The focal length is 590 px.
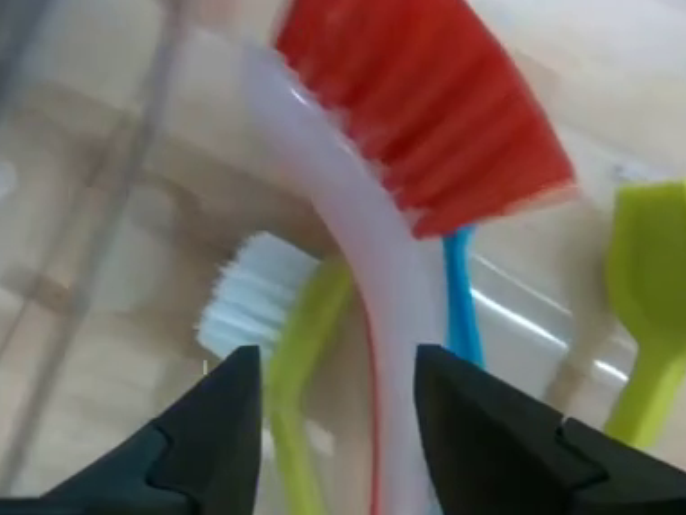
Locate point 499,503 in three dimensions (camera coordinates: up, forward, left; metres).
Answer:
(-0.032, 0.075, -0.020)

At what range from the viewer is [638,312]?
16.3 cm

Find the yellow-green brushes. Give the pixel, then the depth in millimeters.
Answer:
(659,299), 157 millimeters

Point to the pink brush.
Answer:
(393,227)

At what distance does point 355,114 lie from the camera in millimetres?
122

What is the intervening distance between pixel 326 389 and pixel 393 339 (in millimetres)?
33

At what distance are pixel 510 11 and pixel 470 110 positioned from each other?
0.299 ft

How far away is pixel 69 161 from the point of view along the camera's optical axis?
17.4 cm

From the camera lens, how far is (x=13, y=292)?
171 mm

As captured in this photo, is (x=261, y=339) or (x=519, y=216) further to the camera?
(x=519, y=216)

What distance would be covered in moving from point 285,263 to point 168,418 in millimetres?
87

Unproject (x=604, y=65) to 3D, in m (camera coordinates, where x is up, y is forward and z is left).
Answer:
(0.060, 0.191, -0.081)

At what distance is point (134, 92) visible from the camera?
17.6cm

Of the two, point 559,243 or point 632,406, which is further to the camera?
point 559,243

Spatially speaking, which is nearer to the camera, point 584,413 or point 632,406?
point 632,406

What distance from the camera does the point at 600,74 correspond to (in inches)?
7.50

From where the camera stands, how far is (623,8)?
0.628ft

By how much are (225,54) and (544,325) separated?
0.130m

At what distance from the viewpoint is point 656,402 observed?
154 mm
